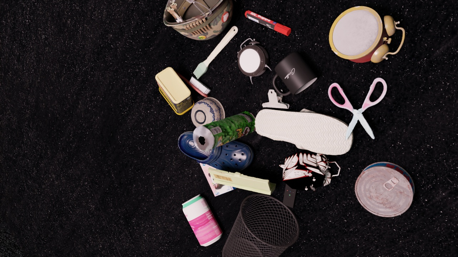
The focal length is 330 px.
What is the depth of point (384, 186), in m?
0.80
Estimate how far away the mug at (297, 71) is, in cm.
87.8
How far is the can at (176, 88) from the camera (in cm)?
108.6
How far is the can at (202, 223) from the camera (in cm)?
116.0
